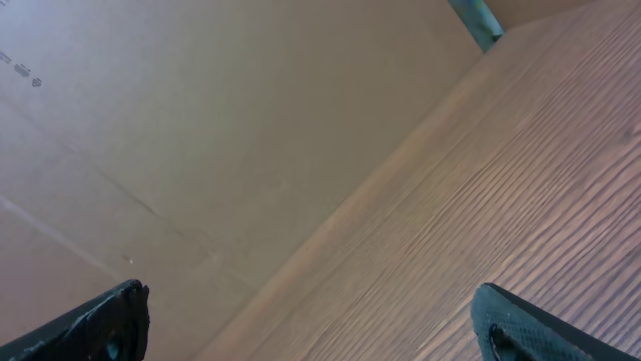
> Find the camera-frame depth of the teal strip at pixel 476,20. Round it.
About 0.62 m.
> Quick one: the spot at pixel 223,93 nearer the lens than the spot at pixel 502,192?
No.
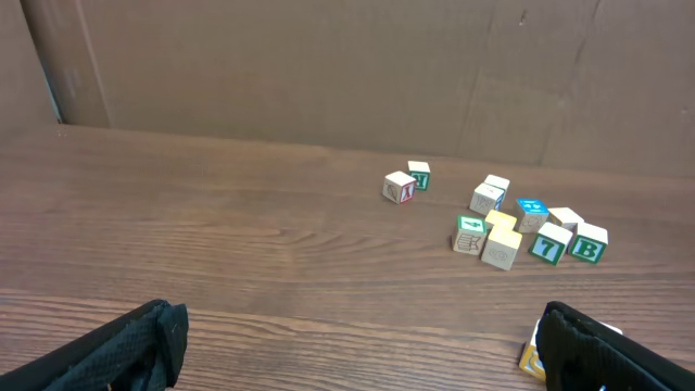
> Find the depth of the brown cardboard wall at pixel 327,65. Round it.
About 0.56 m.
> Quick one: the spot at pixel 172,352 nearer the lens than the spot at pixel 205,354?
Yes.
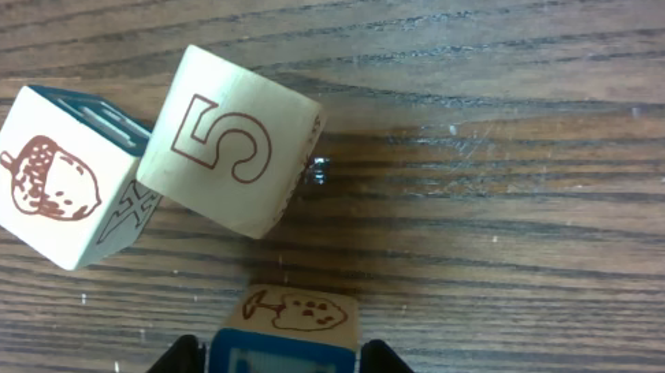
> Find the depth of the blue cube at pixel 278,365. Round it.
About 0.08 m.
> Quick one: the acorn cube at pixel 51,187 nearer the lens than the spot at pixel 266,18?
Yes.
